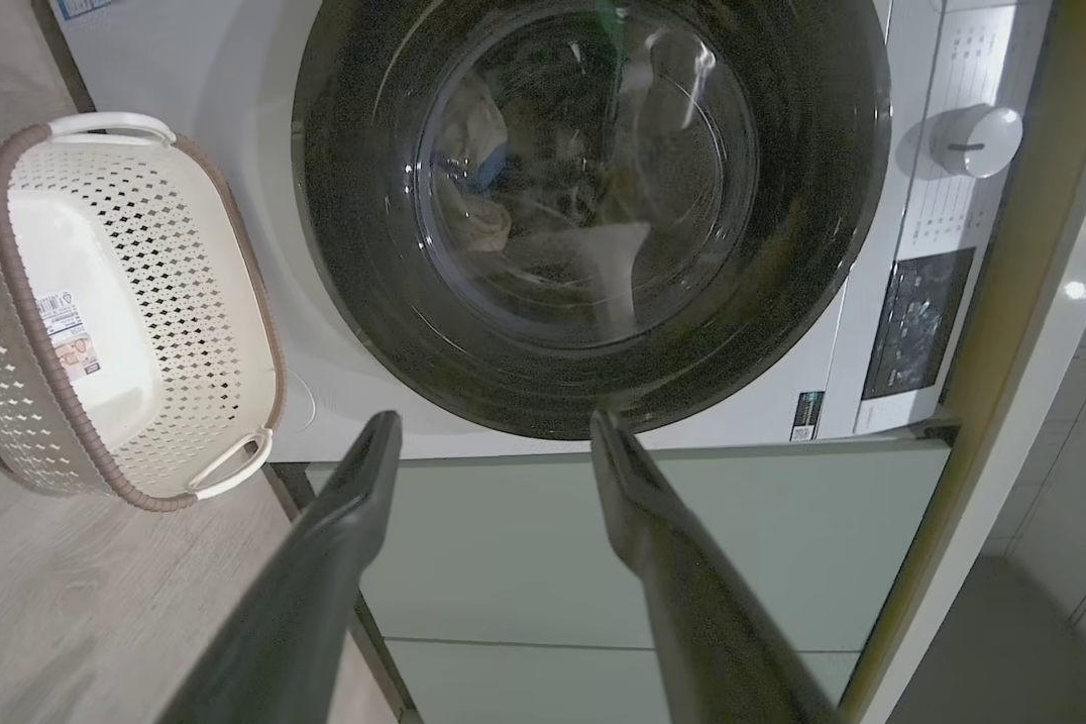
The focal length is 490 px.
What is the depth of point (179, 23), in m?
0.404
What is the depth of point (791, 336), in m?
0.429
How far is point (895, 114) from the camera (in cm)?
36.7
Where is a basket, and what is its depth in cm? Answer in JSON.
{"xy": [79, 261], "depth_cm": 45.2}
